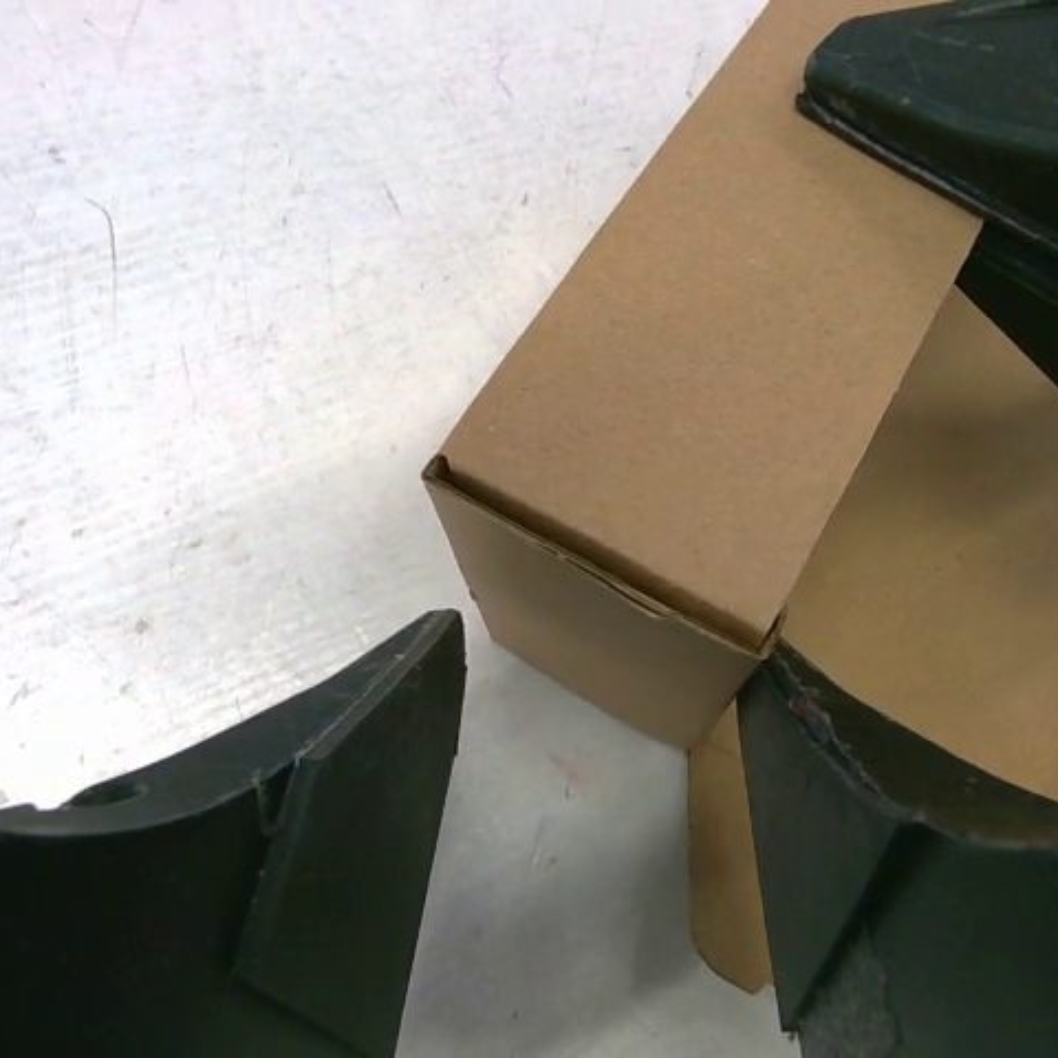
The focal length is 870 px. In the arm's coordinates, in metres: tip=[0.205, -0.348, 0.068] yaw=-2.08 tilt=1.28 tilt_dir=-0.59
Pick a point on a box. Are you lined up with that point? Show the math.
Box: at (653, 441)
Going straight down, the gripper lands at: (596, 638)
Error right in the image ≈ -0.003 m
Error up in the image ≈ 0.014 m
Image right, in the arm's axes = (cos(yaw), sin(yaw)) = (cos(-2.08), sin(-2.08)) = (-0.487, -0.873)
Image up, in the arm's axes = (-sin(yaw), cos(yaw)) = (0.873, -0.487)
Move = error right × image right + error up × image up = -0.003 × (-0.487, -0.873) + 0.014 × (0.873, -0.487) = (0.014, -0.004) m
Target = tip + move = (0.205, -0.348) + (0.014, -0.004) = (0.219, -0.352) m
Length of the move = √(0.014² + (-0.004)²) = 0.015 m
Lined up (within 0.02 m)? 0.015 < 0.02, so yes
